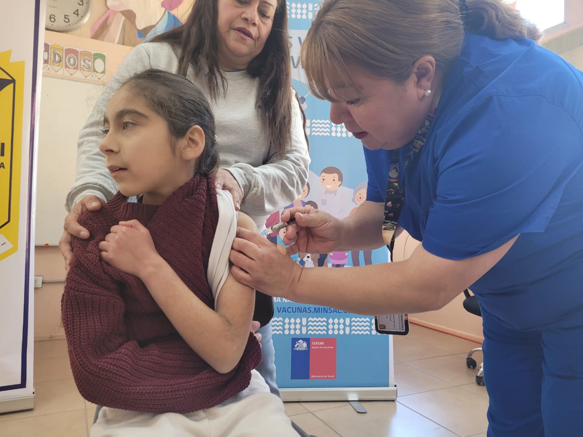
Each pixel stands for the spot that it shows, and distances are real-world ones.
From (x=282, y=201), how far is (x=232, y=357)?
0.52 m

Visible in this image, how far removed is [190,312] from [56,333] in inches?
148

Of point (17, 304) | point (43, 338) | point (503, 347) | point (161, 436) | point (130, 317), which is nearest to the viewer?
point (161, 436)

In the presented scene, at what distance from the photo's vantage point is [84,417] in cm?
239

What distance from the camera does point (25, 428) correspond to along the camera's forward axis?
2225 mm

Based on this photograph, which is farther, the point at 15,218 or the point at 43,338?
the point at 43,338

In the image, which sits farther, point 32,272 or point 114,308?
point 32,272

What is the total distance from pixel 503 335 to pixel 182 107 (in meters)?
1.07

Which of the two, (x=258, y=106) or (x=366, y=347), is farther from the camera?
(x=366, y=347)

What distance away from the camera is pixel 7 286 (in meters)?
2.28

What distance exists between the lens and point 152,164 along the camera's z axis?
94cm

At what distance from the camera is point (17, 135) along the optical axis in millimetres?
2328

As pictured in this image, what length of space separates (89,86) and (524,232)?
4.07 metres

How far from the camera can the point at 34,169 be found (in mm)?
2395

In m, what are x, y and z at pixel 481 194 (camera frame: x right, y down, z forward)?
(0.36, -0.05, 0.80)

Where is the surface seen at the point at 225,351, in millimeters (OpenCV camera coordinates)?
(-132, 267, 851)

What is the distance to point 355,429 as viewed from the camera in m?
2.31

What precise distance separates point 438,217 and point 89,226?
0.74 meters

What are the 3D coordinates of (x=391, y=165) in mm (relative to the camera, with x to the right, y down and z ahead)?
(286, -150, 1215)

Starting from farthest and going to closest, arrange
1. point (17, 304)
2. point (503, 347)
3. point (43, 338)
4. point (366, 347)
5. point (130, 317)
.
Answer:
point (43, 338)
point (366, 347)
point (17, 304)
point (503, 347)
point (130, 317)

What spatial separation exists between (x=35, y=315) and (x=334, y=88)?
3935 millimetres

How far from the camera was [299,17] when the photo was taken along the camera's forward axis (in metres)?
2.78

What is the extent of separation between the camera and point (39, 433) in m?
2.19
